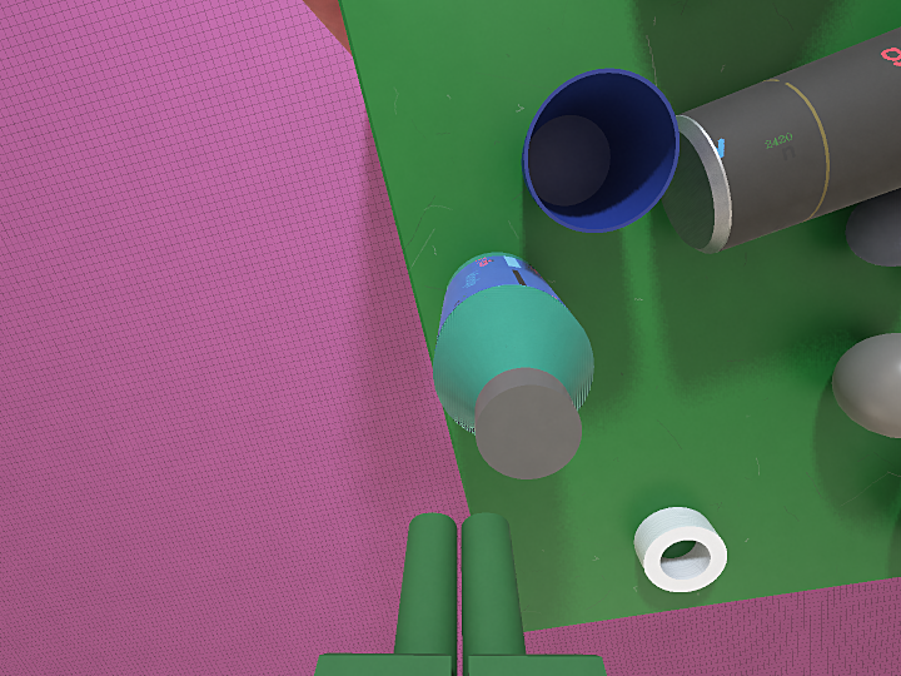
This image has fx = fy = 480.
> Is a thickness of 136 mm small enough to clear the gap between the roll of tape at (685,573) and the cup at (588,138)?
Yes
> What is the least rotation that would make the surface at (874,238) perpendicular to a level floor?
26 deg
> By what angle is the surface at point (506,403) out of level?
0 deg
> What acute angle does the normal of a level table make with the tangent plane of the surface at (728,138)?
57 deg
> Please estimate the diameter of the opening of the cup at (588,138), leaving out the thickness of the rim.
58 mm
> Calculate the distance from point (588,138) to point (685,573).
283 mm
